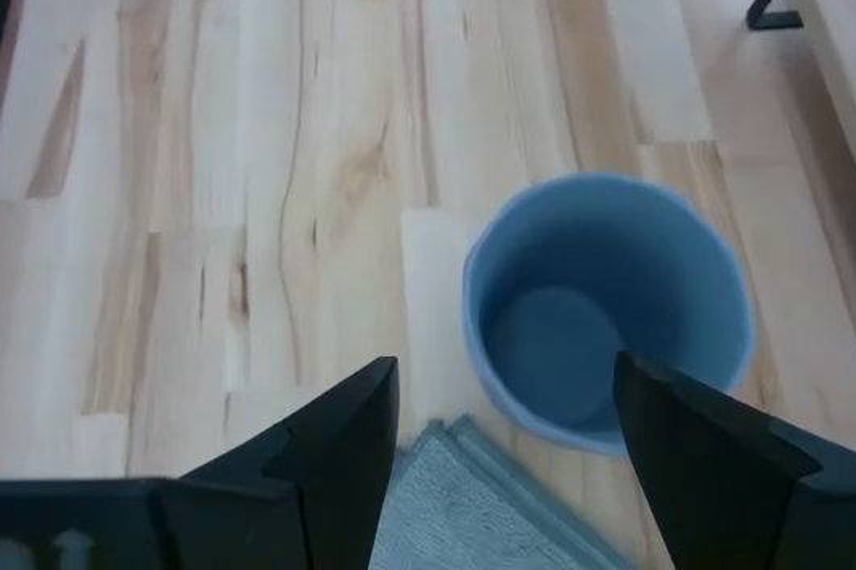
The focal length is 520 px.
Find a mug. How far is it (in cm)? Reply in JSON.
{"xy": [611, 315], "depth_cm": 24.8}
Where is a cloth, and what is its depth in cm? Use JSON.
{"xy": [468, 506], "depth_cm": 22.1}
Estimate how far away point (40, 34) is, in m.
0.31
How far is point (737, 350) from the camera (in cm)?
15.4
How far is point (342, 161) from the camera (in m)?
0.28
